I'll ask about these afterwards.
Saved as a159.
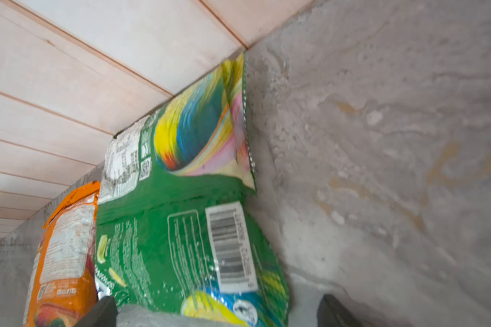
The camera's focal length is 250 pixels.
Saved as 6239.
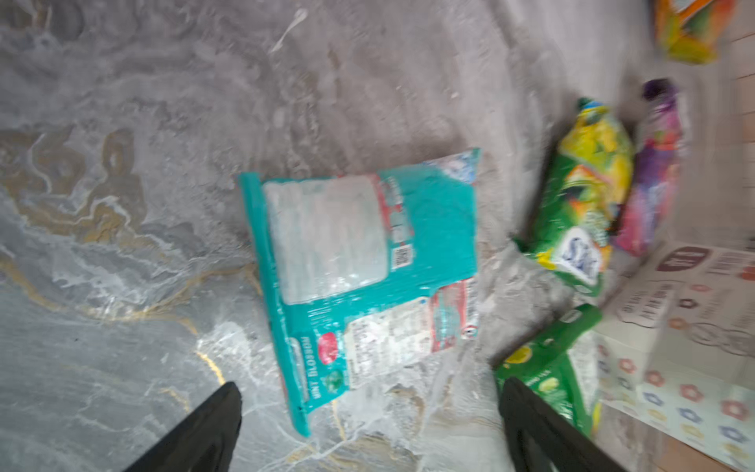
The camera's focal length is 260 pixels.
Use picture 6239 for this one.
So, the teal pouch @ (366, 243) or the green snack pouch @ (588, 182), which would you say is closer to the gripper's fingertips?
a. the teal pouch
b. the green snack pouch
a

